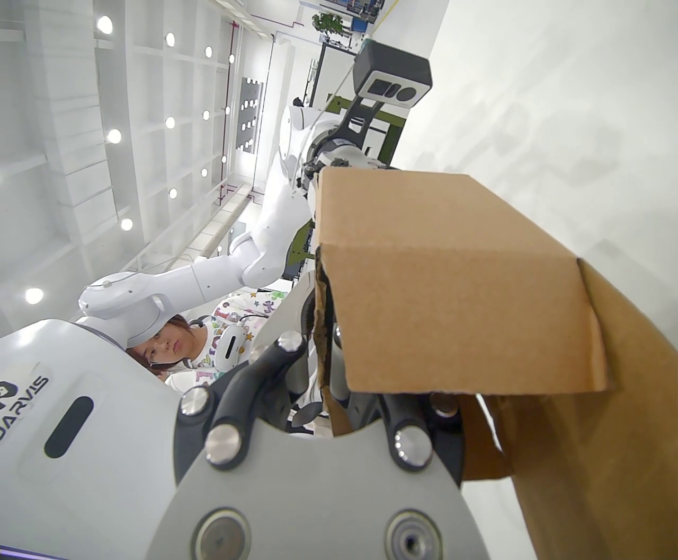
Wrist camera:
depth of the spot at (87, 17)
No need to be exact. Use a full sentence.
Answer: Looking through the camera, the spot at (87, 17) is about 113 in away.
Okay, the spot at (551, 451) versus the spot at (160, 281): which one's closer to the camera? Use a full sentence.
Answer: When the spot at (551, 451) and the spot at (160, 281) are compared by distance to the camera, the closer is the spot at (551, 451).
How far is the carton seen at (449, 298) from me, looking through this camera? No need to be exact. Use a full sentence.
Answer: The carton seen at (449, 298) lies at roughly 3 in from the camera.
Judge whether the spot at (287, 363) lies more than 1 in away from the camera.
Answer: Yes
How far do you reckon the spot at (216, 12) is from the carton seen at (449, 298)? No need to be exact. Use a full sentence.
Answer: The spot at (216, 12) and the carton seen at (449, 298) are 288 in apart.
